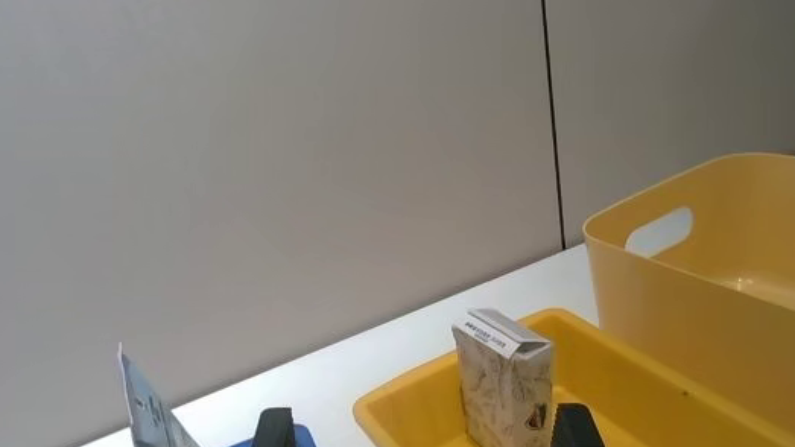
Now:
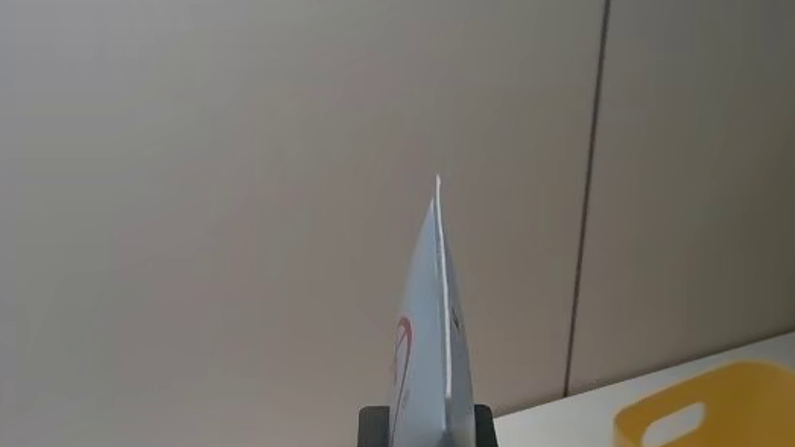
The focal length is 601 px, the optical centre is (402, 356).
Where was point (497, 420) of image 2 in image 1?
[495, 281]
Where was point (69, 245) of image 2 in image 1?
[19, 133]
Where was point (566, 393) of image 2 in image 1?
[564, 245]
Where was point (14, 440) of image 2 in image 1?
[17, 339]
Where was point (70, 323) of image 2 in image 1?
[41, 215]
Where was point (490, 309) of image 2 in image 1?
[462, 160]
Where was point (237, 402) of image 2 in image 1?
[223, 283]
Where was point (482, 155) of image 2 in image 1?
out of view
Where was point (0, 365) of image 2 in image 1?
out of view
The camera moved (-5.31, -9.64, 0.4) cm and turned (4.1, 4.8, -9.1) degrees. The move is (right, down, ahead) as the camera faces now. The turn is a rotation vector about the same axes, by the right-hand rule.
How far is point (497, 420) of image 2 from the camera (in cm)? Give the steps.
Match in image 1: (495, 281)
Lens distortion: small
With the camera's turn undone = (495, 281) rotated by (-4.1, -4.8, 9.1) degrees = (451, 336)
Parallax in y = 336 − 420 = -84 px
Pixels from centre = 336 − 356 = -20 px
Depth = (focal length × move down − pixels from centre × move ahead) / parallax = (601 × (-9.64) − (-20) × 0.4) / (-84) = (-5793.64 − (-8)) / (-84) = -5785.64 / (-84) = 68.9 cm
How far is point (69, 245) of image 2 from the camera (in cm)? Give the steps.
Match in image 1: (19, 133)
Lens distortion: small
With the camera's turn undone = (19, 133) rotated by (-4.1, -4.8, 9.1) degrees = (-5, 107)
Parallax in y = 107 − 245 = -138 px
Pixels from centre = 107 − 356 = -249 px
Depth = (focal length × move down − pixels from centre × move ahead) / parallax = (601 × (-9.64) − (-249) × 0.4) / (-138) = (-5793.64 − (-99.6)) / (-138) = -5694.04 / (-138) = 41.3 cm
